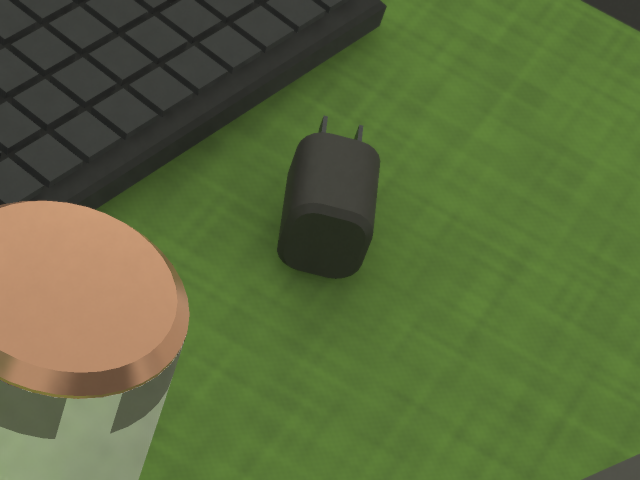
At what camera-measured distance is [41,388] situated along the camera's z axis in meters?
0.568

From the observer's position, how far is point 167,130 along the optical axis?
2.628 feet

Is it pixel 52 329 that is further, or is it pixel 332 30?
pixel 332 30

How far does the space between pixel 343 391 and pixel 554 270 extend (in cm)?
10.7

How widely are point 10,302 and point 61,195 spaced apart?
18.9cm

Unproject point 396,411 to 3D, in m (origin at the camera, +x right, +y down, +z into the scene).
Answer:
(0.025, 0.055, 0.758)

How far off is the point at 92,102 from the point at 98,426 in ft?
0.783

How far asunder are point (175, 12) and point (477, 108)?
0.392ft

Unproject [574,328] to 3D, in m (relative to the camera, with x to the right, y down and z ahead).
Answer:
(0.087, 0.030, 0.806)

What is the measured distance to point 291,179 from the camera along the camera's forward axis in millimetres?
791

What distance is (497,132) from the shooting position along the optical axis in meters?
0.869

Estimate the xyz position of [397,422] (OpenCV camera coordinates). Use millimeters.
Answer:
(25, 58, 754)

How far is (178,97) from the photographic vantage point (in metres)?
0.810

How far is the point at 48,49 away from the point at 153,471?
171 millimetres

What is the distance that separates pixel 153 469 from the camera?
28.13 inches

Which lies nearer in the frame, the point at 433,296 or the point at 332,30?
the point at 433,296

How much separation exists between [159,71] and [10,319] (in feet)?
0.832

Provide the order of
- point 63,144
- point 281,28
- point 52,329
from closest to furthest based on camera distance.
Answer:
point 52,329, point 63,144, point 281,28

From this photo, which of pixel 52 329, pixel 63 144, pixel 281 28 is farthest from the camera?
pixel 281 28

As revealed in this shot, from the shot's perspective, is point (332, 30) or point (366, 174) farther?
point (332, 30)

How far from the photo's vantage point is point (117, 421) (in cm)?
58.4

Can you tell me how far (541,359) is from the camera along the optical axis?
0.792m

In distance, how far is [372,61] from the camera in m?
0.878
